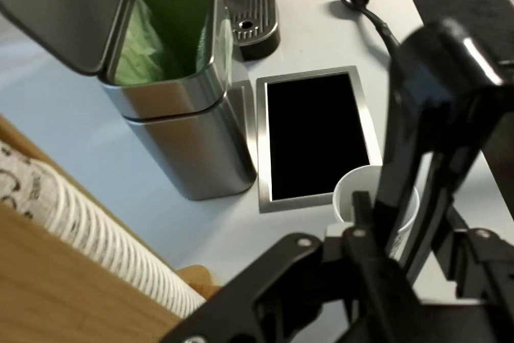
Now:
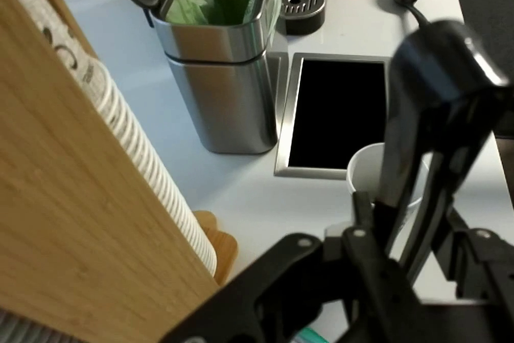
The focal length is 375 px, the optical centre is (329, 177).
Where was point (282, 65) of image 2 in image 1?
[246, 93]
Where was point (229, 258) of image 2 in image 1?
hidden
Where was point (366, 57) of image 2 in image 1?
[330, 70]
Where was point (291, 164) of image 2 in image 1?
[275, 197]
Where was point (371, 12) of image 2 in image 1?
[325, 22]
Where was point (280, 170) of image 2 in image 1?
[265, 206]
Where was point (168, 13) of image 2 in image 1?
[117, 73]
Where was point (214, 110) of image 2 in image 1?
[185, 160]
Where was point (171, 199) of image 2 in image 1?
[156, 279]
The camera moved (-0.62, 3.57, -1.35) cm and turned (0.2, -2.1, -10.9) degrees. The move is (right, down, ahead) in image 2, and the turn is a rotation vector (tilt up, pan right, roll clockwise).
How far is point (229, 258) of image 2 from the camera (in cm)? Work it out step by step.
In image 1: hidden, so can't triangulate
Depth ~ 43.6 cm
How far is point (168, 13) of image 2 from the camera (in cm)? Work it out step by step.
In image 1: (117, 73)
Lens distortion: small
With the camera's turn undone = (117, 73) rotated by (-0.2, 2.1, 10.9) degrees = (158, 40)
Disparity in y = 40 - 13 = 27 px
Pixels from centre = 40 - 177 = -137 px
Depth = (focal length * move down - pixels from centre * move ahead) / disparity = (375 * 3.57 - (-137) * (-1.35)) / 27 = (1338.75 - 184.95) / 27 = 1153.8 / 27 = 42.7 cm
